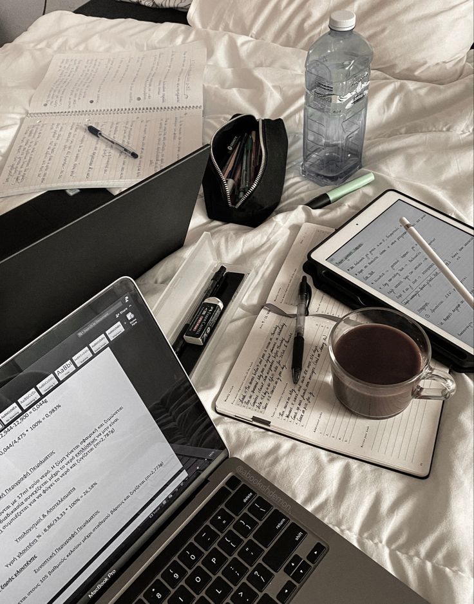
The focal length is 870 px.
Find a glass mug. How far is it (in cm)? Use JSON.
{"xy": [382, 362], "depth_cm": 88.6}
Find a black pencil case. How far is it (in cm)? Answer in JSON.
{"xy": [259, 177], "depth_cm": 110.6}
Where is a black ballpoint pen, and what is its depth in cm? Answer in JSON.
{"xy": [300, 329], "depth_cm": 97.1}
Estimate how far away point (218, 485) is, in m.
0.848
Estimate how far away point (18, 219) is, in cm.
110.1
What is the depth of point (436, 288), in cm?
99.8
